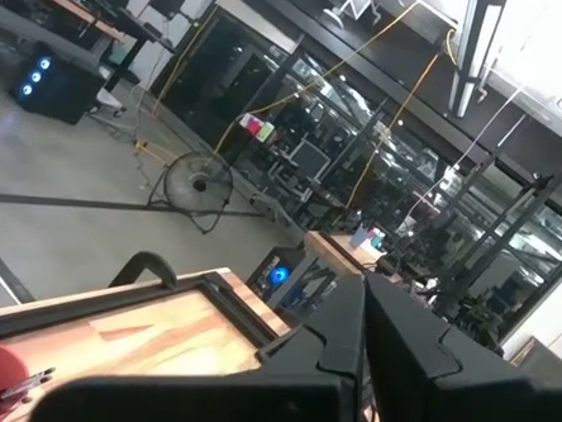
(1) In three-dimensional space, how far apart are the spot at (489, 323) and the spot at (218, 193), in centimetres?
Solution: 235.6
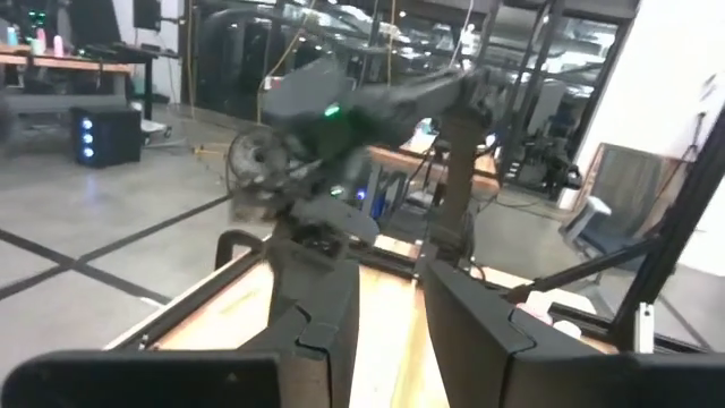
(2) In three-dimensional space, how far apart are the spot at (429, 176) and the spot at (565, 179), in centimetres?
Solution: 65.8
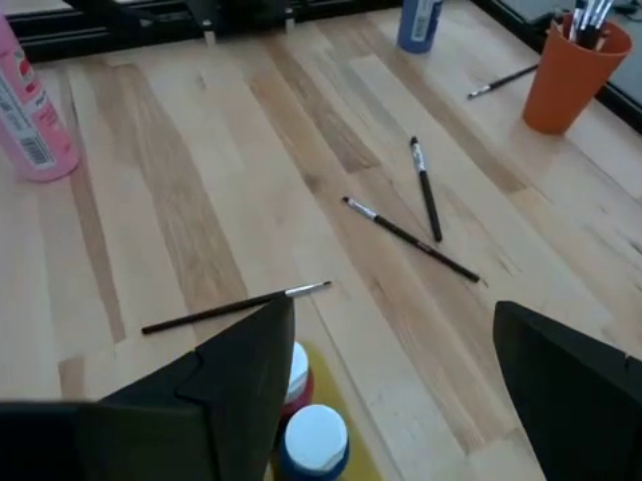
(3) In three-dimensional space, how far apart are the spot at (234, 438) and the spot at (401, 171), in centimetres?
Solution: 38.9
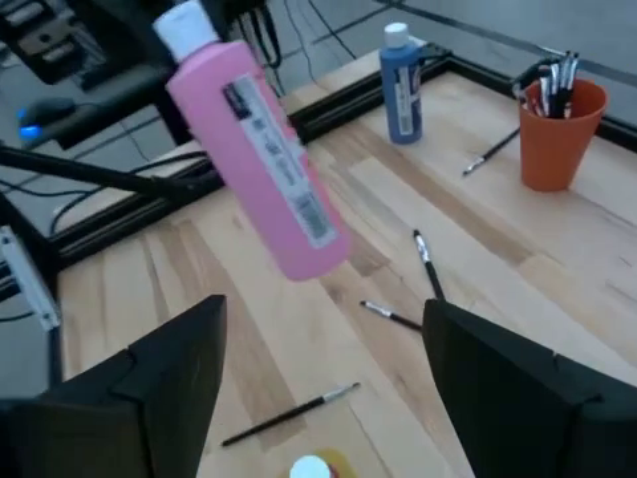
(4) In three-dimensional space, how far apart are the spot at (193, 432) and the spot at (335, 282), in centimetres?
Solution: 42.6
